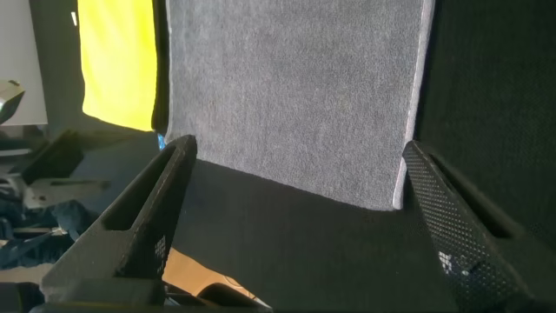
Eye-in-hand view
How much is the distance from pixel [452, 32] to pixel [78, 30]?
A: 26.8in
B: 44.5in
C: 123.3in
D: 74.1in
A
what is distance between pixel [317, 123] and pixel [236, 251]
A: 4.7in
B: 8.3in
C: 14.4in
B
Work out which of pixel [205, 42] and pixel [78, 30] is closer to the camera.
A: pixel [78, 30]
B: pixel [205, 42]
B
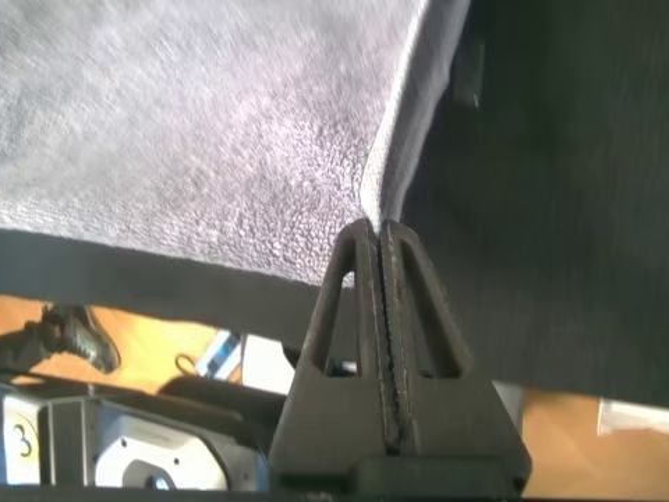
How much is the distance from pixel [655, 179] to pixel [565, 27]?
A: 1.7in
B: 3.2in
B
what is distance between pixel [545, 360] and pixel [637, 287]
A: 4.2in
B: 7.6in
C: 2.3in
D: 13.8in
C
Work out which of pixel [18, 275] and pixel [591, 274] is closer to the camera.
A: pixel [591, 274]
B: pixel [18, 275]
A
